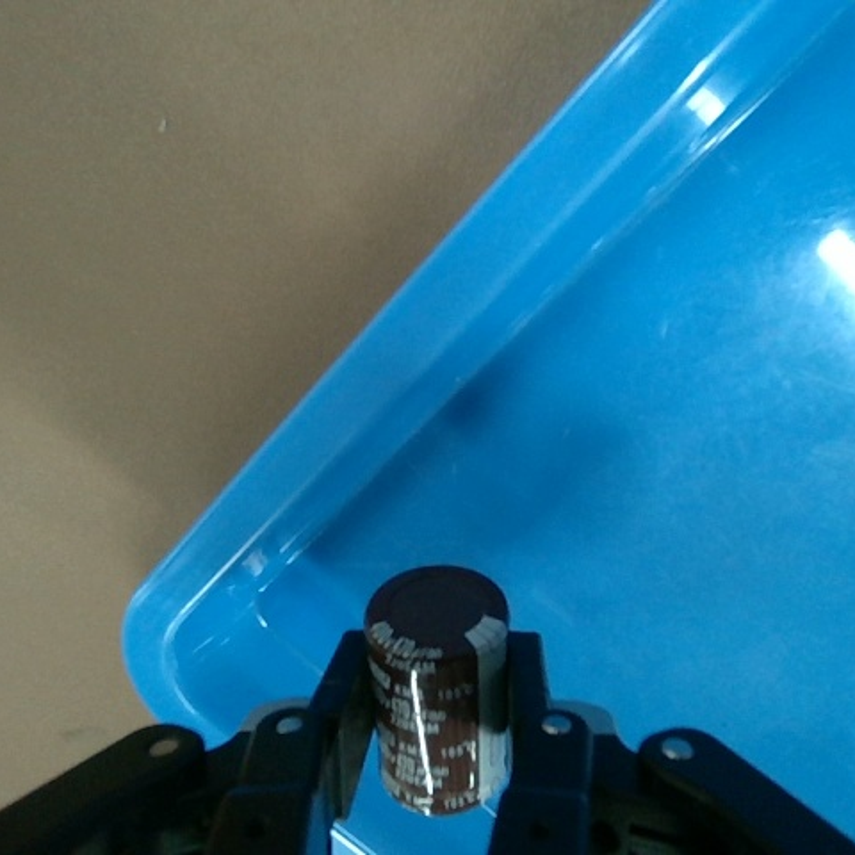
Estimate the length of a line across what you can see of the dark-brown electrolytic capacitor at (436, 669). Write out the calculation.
Actual span: about 5.1 cm
Edges: (436, 567), (436, 814)
Span in the image = 814 - 567 = 247 px
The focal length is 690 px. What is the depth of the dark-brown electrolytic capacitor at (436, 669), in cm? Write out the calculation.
Depth = focal length * actual span / span in the image = 690 * 5.1 / 247 = 14.2 cm
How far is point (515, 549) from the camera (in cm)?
17.8
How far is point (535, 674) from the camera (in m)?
0.140
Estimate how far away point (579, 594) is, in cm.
18.0
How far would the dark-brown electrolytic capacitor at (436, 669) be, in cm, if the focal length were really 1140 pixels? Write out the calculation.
Depth = focal length * actual span / span in the image = 1140 * 5.1 / 247 = 23.5 cm
